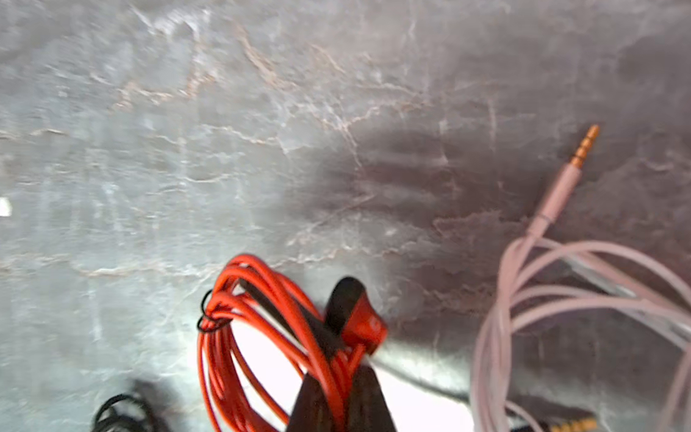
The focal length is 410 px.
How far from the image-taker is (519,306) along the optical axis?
131 millimetres

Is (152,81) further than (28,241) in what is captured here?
No

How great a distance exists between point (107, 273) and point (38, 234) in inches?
1.57

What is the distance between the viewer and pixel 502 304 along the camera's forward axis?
12.5 centimetres

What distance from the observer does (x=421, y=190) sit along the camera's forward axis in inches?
5.31

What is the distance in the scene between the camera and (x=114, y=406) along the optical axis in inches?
6.70

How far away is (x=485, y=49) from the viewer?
0.125 meters

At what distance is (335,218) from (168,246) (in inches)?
2.71

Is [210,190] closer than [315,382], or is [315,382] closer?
[315,382]

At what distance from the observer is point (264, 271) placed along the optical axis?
0.333 ft

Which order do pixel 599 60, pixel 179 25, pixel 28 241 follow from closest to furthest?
1. pixel 599 60
2. pixel 179 25
3. pixel 28 241

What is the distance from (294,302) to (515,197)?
0.075 m

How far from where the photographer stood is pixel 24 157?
0.578ft

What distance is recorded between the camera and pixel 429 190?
0.134 meters

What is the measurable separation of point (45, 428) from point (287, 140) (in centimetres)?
16.1

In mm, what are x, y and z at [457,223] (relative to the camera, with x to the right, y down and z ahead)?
(36, 1, 133)

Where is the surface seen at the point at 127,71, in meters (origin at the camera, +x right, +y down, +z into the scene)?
(-0.088, -0.055, 0.158)

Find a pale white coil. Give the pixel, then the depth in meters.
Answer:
[624, 371], 0.126 meters
